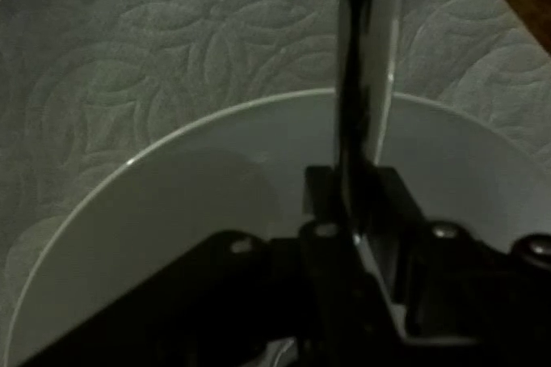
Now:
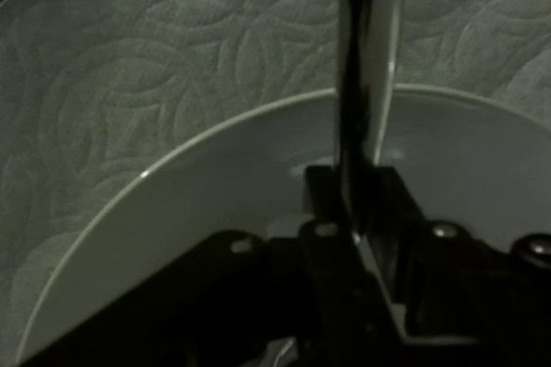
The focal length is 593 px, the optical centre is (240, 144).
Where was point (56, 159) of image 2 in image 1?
[41, 152]
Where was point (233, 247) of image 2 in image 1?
on the gripper
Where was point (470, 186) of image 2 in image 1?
[419, 176]
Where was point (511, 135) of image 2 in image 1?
[454, 132]
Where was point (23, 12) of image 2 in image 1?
[7, 19]
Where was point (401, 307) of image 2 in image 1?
on the gripper
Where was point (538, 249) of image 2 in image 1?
on the gripper
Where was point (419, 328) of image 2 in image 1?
on the gripper
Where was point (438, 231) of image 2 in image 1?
on the gripper
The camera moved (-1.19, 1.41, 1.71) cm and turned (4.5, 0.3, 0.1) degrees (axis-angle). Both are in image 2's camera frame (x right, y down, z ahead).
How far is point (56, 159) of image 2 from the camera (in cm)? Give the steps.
Match in image 1: (41, 152)
Lens distortion: small
Corrected for the turn = (41, 152) rotated by (-4.5, -0.3, -0.1) degrees = (37, 199)
Disparity in y = 199 - 159 = 40 px
Pixels from centre = 199 - 144 = 55 px
Depth = (focal length * move down - pixels from centre * move ahead) / disparity = (593 * 1.41 - 55 * 1.71) / 40 = (836.13 - 94.05) / 40 = 742.08 / 40 = 18.6 cm
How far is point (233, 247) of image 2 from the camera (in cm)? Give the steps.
Match in image 1: it moves with the camera, so can't triangulate
Depth by eye ≈ 11.9 cm
